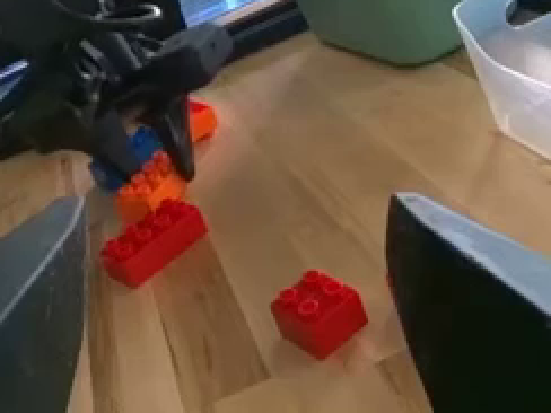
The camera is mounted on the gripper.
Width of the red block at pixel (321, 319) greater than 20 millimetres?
Yes

